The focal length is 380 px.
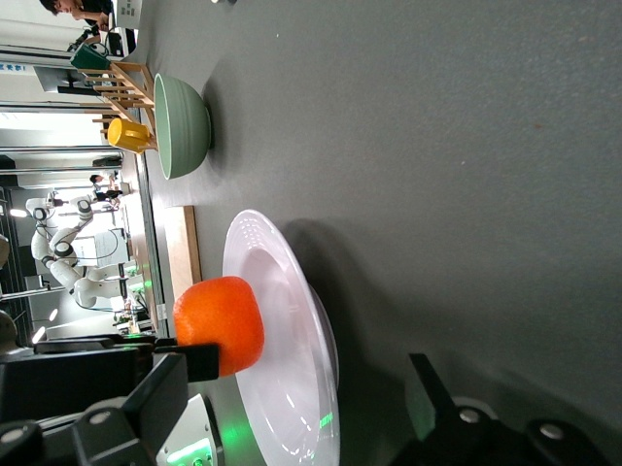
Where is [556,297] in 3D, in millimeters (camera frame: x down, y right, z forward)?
(21, 80, 123)

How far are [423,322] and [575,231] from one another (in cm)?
8.3

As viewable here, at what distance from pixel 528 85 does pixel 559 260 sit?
58 millimetres

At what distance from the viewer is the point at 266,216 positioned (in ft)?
1.136

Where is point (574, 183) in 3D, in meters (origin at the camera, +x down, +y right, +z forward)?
(-0.016, 0.080, 0.115)

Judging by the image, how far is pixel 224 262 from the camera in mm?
358

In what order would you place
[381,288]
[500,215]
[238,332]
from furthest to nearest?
[238,332] > [381,288] > [500,215]

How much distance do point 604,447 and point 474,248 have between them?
0.243 feet

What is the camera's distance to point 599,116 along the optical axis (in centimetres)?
10.7

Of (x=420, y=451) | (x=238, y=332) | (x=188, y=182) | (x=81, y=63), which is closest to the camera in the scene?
(x=420, y=451)

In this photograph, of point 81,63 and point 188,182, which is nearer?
point 188,182

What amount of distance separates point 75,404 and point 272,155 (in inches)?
8.71

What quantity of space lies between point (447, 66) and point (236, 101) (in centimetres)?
27.5

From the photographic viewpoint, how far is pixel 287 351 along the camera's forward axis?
0.317 metres

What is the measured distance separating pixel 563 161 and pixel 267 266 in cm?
23.4

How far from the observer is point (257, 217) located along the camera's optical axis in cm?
26.7

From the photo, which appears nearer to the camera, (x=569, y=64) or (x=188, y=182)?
(x=569, y=64)

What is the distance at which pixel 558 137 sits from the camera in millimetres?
117

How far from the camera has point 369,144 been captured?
0.658ft

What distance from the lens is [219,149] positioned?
46.4 cm

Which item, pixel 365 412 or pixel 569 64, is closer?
pixel 569 64

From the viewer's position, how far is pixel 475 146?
5.66 inches

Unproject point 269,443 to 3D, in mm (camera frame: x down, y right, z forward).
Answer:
(175, -37, 313)
